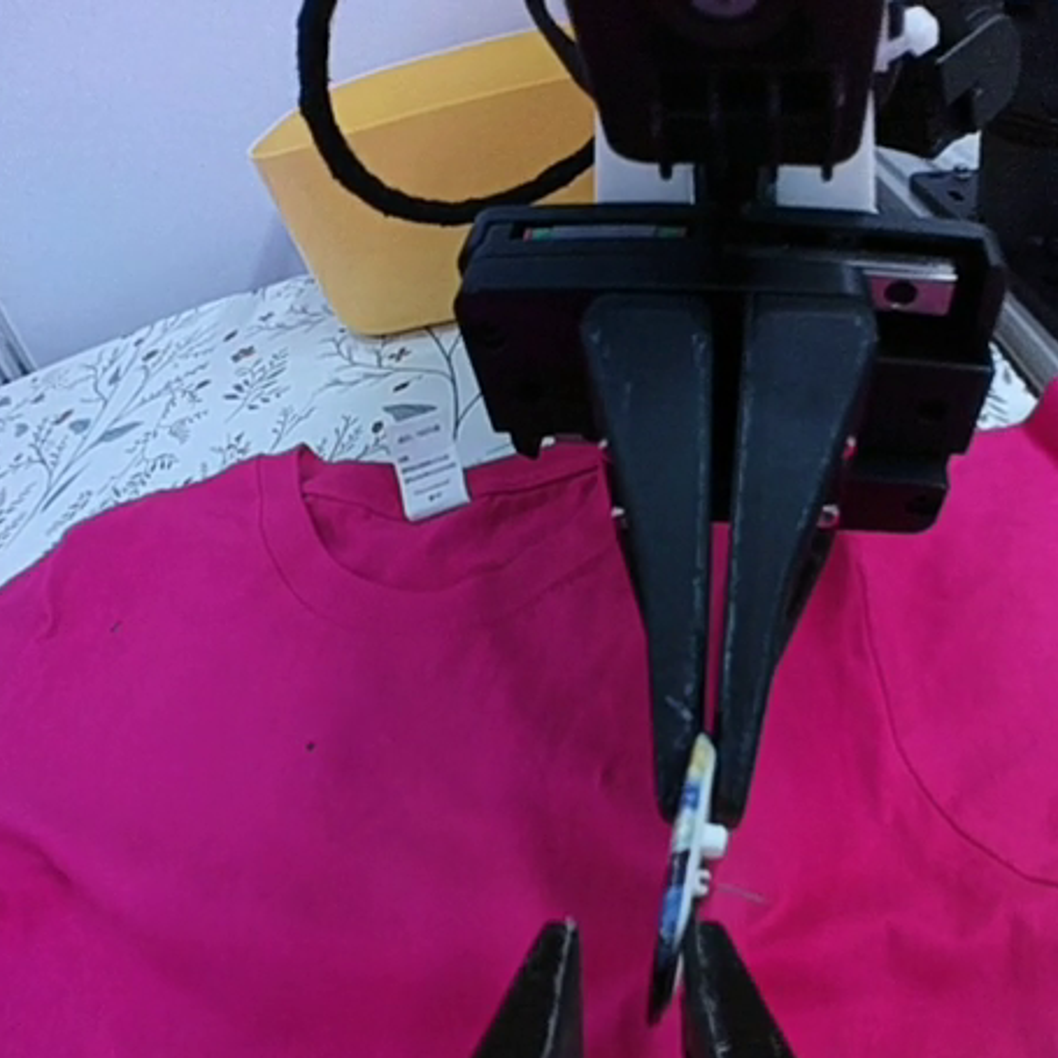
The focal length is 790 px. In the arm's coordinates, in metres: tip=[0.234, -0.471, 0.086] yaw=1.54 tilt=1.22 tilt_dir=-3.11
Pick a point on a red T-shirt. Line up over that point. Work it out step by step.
Red T-shirt: pixel (259, 777)
Going straight down, the gripper lands at: (690, 1039)
Error right in the picture ≈ -0.128 m
Error up in the picture ≈ 0.073 m
Picture right, in the arm's axes = (cos(yaw), sin(yaw)) = (cos(1.54), sin(1.54)) = (0.031, 1.000)
Picture up, in the arm's axes = (-sin(yaw), cos(yaw)) = (-1.000, 0.031)
Move = error right × picture right + error up × picture up = -0.128 × (0.031, 1.000) + 0.073 × (-1.000, 0.031) = (-0.077, -0.126) m
Target = tip + move = (0.234, -0.471) + (-0.077, -0.126) = (0.157, -0.597) m
Length of the move = √((-0.077)² + (-0.126)²) = 0.148 m
Lined up already (within 0.02 m)? 0.148 ≥ 0.02, so no
